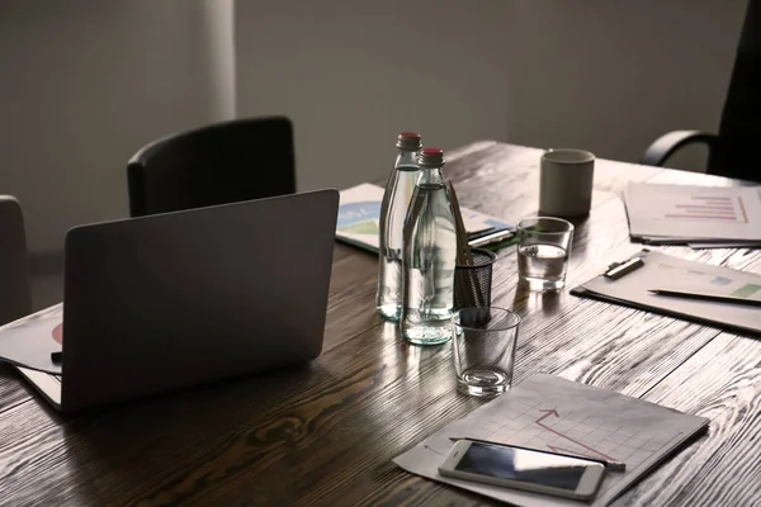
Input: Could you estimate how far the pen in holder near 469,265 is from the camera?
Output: 5.5 feet or so.
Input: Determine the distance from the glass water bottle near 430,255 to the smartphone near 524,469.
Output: Somewhere around 1.2 feet.
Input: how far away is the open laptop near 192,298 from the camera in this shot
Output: Its depth is about 4.9 feet.
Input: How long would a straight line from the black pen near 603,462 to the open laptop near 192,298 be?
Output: Best guess: 1.4 feet.
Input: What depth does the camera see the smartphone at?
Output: Looks like 4.5 feet.
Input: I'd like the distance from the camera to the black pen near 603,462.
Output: That's 4.6 feet.
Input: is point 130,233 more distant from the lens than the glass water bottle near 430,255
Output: No.
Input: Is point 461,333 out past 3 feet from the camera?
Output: Yes.
